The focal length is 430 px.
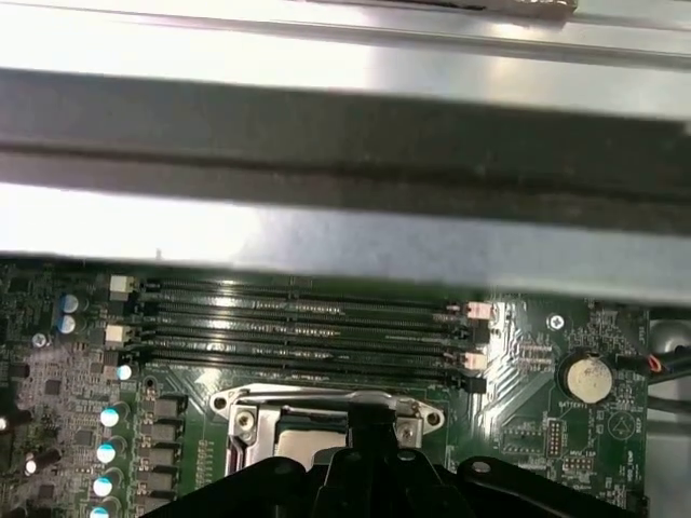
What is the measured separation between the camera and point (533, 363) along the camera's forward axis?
0.190 metres

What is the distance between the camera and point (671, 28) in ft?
0.733

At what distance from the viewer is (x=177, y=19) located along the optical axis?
22.2 centimetres

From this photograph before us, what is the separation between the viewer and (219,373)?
18.8 cm

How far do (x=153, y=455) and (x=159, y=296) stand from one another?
0.068 metres

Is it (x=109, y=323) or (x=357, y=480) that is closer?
(x=357, y=480)

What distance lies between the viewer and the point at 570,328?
0.191 meters

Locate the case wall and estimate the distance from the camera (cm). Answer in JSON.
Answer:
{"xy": [346, 231], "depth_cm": 4.3}

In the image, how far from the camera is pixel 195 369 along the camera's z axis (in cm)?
18.8

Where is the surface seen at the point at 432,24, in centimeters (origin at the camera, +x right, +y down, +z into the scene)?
(4.7, -12.6, 22.3)

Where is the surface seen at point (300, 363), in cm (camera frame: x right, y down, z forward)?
(-1.8, 4.3, 18.7)

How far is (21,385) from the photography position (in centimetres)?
18.7

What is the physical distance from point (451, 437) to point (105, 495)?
153 mm

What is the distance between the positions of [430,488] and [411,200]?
3.08 inches

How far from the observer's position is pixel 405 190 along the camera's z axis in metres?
0.043

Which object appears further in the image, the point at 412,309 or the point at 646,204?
the point at 412,309

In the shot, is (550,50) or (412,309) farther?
(550,50)

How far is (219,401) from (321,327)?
55 mm
